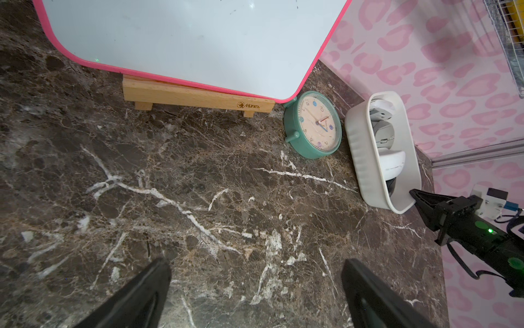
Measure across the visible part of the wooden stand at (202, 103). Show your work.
Actual span ≈ 18.1 cm
Endpoints: (123, 90), (253, 113)
Span in the image = √((253 − 123)² + (113 − 90)²) = 132 px
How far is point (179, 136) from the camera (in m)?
0.258
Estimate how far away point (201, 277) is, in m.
0.233
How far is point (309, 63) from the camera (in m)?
0.251
